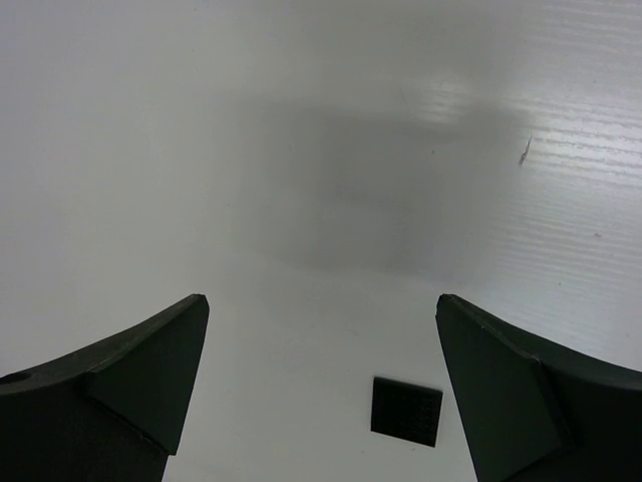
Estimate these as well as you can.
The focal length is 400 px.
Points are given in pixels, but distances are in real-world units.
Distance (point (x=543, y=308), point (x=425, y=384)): 9.3 centimetres.
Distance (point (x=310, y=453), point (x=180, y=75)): 30.5 centimetres.
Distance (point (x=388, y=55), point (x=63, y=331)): 38.9 centimetres.
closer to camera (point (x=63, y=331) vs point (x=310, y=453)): Point (x=310, y=453).
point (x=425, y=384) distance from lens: 27.1 centimetres.
